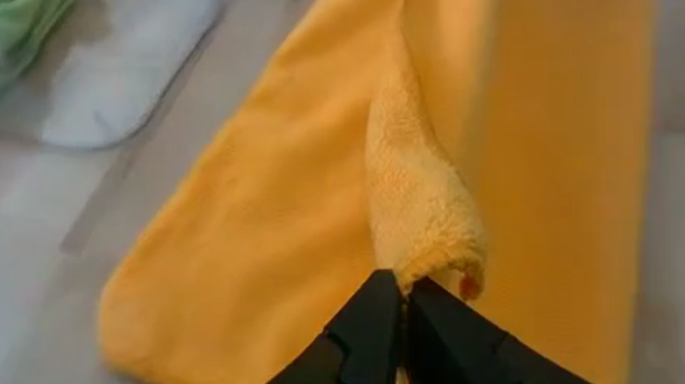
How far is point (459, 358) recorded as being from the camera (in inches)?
2.61

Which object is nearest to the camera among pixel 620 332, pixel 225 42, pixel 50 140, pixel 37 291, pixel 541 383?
pixel 541 383

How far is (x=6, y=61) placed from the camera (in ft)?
0.954

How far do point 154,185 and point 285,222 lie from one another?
72mm

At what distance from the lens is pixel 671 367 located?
173 mm

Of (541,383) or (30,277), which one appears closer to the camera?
(541,383)

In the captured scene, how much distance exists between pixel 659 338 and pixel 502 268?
0.061 m

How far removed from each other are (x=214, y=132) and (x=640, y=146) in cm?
20.5

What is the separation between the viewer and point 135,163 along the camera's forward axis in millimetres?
251

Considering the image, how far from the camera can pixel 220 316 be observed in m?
0.194

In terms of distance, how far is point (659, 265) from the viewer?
0.197 m

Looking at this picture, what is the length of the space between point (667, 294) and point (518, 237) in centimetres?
6.0

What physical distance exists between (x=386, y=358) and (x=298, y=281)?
13.7cm

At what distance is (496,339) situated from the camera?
0.235 ft

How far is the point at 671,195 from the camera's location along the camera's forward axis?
21.6 cm

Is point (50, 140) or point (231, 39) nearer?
point (50, 140)

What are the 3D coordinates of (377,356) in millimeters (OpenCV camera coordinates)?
(5, 22, 67)

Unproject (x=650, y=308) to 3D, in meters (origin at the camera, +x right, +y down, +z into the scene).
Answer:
(0.117, 0.045, 0.186)

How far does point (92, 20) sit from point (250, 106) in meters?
0.145

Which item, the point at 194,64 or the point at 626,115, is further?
the point at 194,64

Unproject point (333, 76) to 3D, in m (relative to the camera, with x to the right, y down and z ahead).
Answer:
(-0.004, -0.060, 0.265)

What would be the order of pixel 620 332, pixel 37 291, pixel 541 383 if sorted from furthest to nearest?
pixel 37 291
pixel 620 332
pixel 541 383

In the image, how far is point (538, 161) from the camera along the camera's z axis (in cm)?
21.7
